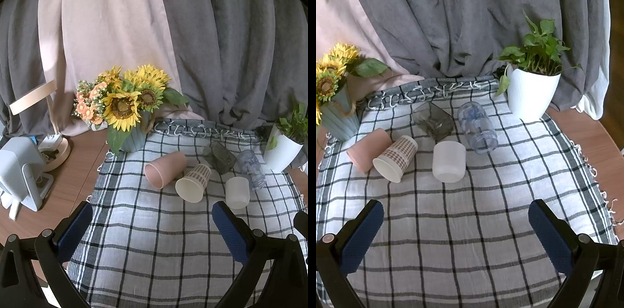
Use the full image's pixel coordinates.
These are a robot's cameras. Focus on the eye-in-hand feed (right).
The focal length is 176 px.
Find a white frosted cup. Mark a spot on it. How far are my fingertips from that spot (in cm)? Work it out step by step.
Where the fingertips would meet: at (456, 198), depth ~ 12.9 cm
White frosted cup: at (449, 161), depth ~ 32.7 cm
Ahead = object depth - fingertip depth = 32.7 - 12.9 = 19.8 cm
Right of the fingertips ~ -1.1 cm
Down from the fingertips ~ -1.5 cm
Distance = sqrt(ahead**2 + right**2 + down**2) = sqrt(19.8**2 + (-1.1)**2 + (-1.5)**2) = 19.9 cm
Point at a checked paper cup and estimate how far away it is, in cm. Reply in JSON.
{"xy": [396, 158], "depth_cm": 34.1}
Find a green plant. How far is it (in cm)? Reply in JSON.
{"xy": [533, 94], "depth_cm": 37.2}
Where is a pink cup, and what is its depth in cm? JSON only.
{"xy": [369, 149], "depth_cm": 36.9}
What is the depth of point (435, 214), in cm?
32.1
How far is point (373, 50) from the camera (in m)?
0.425
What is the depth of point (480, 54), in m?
0.438
